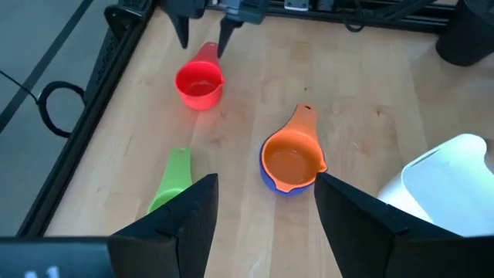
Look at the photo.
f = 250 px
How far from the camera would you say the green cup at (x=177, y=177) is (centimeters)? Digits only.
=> 33.7
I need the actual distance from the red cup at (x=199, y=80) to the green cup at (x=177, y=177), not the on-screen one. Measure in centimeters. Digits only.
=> 17.9
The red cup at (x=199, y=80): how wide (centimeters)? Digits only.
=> 7.5
